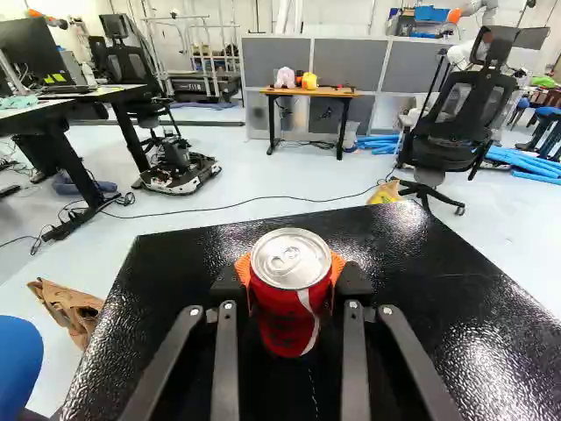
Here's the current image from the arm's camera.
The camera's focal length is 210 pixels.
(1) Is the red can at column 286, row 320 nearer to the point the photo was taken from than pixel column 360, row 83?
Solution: yes
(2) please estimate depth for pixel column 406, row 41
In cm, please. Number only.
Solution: 221.4
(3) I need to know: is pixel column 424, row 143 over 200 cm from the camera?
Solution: no
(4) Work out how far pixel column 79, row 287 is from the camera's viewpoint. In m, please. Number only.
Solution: 1.101
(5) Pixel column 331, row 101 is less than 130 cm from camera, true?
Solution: no
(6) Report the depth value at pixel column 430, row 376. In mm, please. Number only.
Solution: 87
